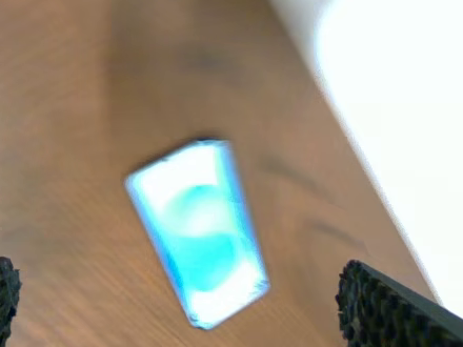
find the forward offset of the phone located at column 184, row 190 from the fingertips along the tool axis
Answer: About 15.1cm.
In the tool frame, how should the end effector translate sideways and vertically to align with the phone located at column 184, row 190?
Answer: Right 0.3cm; down 6.4cm.
